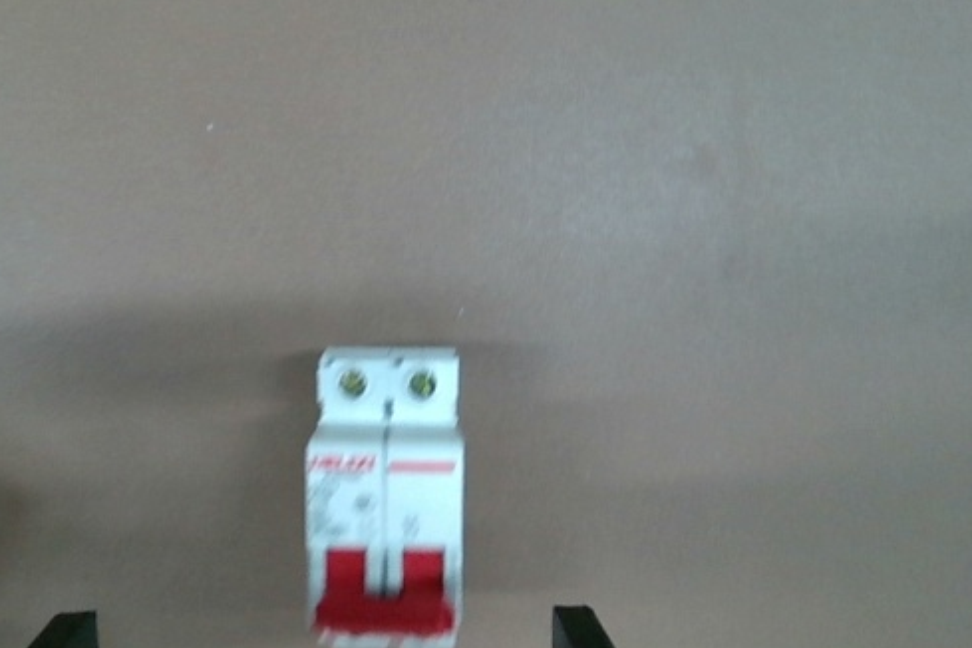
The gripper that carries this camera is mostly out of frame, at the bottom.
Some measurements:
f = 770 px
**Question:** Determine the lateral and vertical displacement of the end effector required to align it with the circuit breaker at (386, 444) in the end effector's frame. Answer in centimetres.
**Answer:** Right 1.3 centimetres, then up 3.4 centimetres

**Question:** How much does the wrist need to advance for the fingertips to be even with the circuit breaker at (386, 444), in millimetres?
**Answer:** 20 millimetres

